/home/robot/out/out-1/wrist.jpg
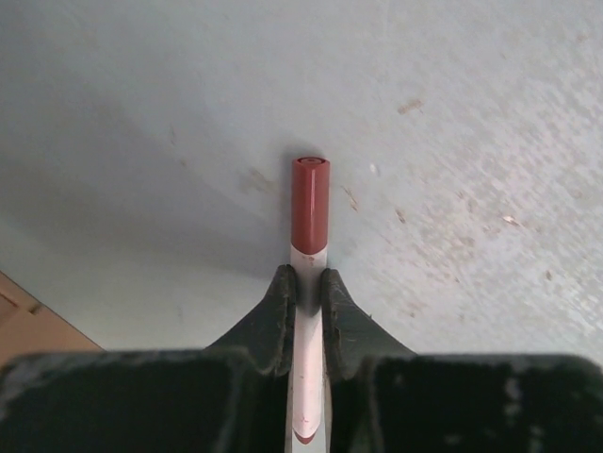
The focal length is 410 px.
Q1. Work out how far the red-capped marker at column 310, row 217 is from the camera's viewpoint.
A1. 131 millimeters.

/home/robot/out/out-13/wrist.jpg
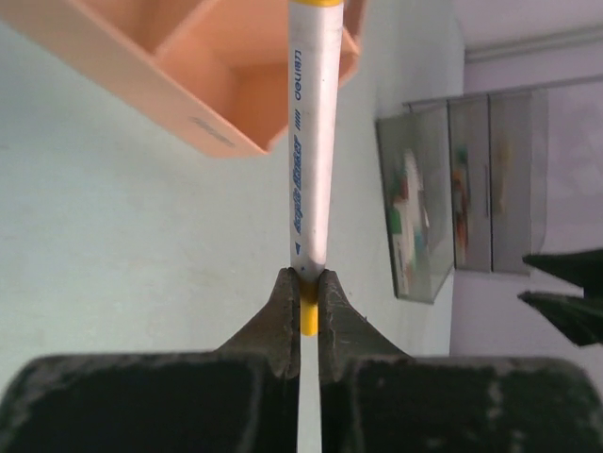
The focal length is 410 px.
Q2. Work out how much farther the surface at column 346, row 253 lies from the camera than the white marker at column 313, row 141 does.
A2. 312 millimeters.

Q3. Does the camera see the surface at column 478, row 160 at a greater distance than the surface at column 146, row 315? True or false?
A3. True.

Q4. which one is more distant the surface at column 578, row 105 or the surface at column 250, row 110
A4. The surface at column 578, row 105.

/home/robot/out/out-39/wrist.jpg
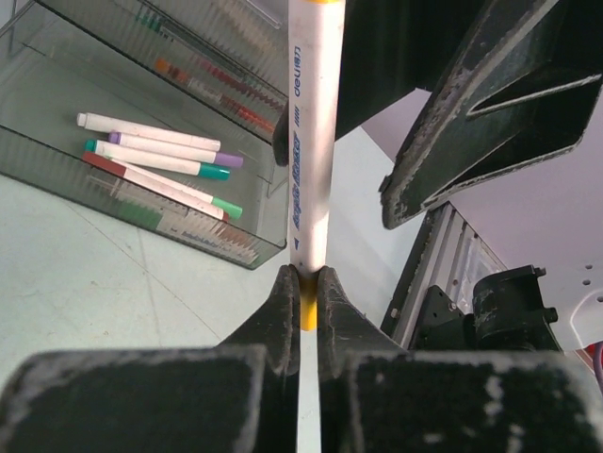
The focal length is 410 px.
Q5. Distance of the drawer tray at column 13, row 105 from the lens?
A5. 313 millimeters.

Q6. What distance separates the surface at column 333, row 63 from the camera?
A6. 97 millimeters.

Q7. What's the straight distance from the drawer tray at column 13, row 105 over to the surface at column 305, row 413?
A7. 344 millimeters.

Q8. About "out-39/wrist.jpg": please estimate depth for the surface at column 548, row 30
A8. 114 millimeters.

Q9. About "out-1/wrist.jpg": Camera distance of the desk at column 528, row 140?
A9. 128 millimeters.

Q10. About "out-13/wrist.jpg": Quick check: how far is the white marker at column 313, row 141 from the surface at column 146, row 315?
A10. 158 millimeters.

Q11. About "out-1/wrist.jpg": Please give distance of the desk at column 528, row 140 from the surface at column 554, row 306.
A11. 69 millimeters.

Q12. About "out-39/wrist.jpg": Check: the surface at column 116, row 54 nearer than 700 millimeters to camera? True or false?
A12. True.

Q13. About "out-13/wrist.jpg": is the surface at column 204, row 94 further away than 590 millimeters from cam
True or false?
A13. False.

